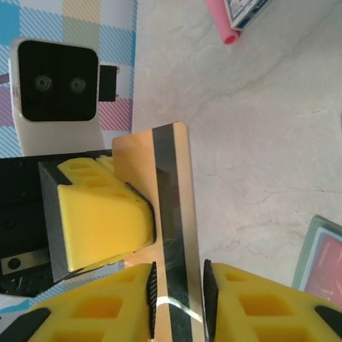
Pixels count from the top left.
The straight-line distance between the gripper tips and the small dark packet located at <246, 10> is 34.4 cm.
